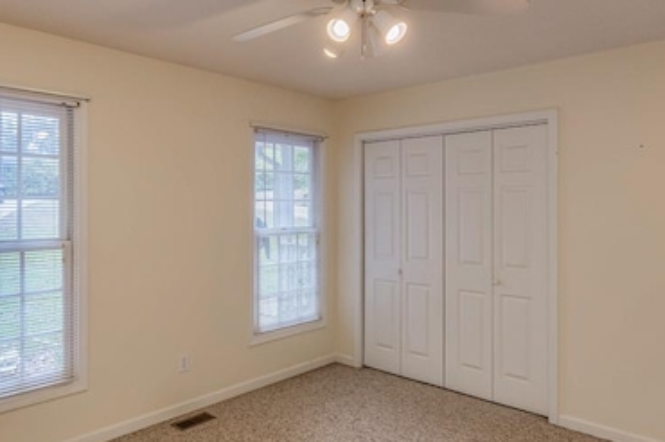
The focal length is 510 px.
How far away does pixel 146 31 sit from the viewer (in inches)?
107

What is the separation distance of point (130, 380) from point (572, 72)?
11.4 ft

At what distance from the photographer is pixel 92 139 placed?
291cm

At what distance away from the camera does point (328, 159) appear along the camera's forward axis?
4689 millimetres

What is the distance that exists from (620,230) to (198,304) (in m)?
2.76

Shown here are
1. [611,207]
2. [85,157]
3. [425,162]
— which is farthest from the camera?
[425,162]

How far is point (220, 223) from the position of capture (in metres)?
3.72

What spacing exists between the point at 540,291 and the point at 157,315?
262 centimetres

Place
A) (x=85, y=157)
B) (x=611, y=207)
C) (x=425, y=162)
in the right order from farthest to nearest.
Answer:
(x=425, y=162)
(x=611, y=207)
(x=85, y=157)

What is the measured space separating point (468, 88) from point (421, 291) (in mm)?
1641

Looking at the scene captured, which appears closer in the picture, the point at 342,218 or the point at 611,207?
the point at 611,207

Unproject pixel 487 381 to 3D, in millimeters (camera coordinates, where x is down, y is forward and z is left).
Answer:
(1192, 4011, -1122)

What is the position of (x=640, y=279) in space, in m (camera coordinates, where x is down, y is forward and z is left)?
(0.34, 3.33, -1.81)

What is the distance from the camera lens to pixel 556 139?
11.8 ft

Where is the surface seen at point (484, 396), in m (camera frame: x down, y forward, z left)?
(1.30, 4.02, -1.10)

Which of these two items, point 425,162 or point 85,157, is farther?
point 425,162

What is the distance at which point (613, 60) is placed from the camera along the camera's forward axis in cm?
339

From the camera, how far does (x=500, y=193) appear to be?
3924mm

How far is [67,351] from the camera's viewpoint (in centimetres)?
285

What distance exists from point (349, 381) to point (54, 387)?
7.58 ft

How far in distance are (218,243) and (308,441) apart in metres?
1.47

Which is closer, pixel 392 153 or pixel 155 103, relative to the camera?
pixel 155 103

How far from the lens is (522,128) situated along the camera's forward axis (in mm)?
3805
